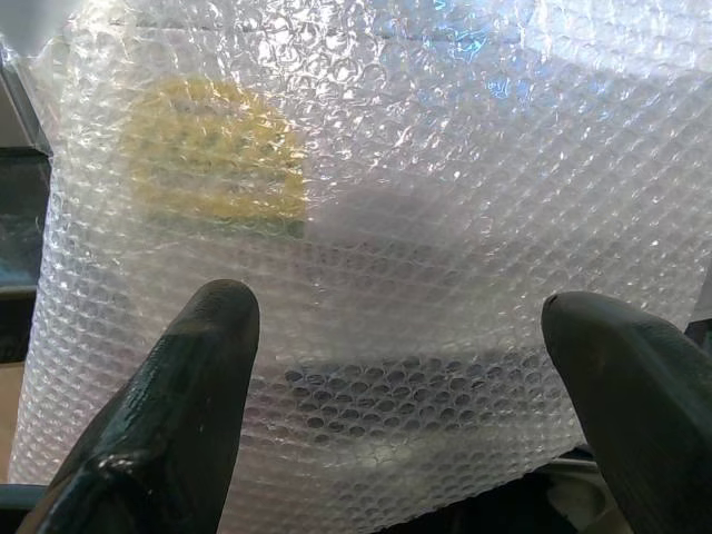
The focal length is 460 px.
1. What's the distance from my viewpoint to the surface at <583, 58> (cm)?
15.8 centimeters from the camera.
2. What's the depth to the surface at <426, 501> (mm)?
The camera is 227 millimeters from the surface at <426, 501>.
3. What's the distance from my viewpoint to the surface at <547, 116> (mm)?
Its depth is about 160 millimeters.
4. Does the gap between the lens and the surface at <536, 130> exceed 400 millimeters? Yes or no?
no
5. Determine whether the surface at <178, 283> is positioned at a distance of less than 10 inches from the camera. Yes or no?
yes
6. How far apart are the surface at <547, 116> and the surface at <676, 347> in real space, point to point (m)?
About 0.115 meters.
